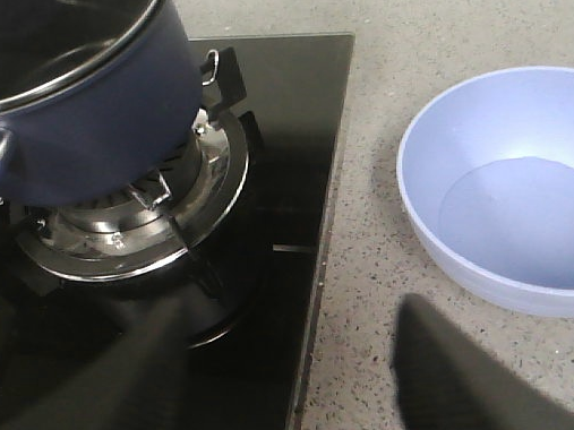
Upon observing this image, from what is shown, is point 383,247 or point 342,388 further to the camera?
point 383,247

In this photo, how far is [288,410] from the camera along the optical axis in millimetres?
299

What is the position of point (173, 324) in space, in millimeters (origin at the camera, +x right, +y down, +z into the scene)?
(-20, 20, 102)

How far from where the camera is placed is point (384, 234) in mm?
358

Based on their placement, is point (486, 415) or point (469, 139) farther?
point (469, 139)

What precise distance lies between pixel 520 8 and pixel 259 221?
295 mm

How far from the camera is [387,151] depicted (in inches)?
15.71

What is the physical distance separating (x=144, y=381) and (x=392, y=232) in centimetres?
28.5

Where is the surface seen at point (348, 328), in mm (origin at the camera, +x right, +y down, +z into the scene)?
(36, 66, 325)

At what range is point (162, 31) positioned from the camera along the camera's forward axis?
0.299 meters

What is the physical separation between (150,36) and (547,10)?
1.124 feet

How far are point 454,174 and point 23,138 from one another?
0.817 ft

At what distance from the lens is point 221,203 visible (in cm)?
38.4

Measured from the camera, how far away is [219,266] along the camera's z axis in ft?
1.183

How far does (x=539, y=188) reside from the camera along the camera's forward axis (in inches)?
13.47

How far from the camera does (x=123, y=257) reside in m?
0.370

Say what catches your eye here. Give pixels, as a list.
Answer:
- black glass cooktop (292,151)
